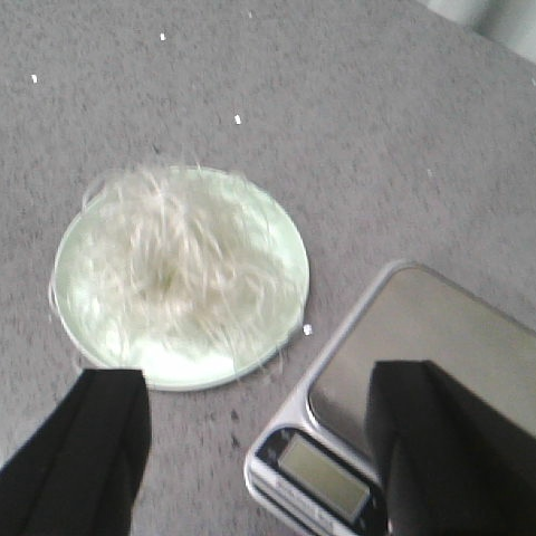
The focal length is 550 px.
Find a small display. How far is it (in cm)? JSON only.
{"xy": [302, 460], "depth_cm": 33.9}
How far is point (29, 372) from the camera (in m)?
0.377
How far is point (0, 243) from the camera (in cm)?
42.4
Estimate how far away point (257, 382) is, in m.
0.383
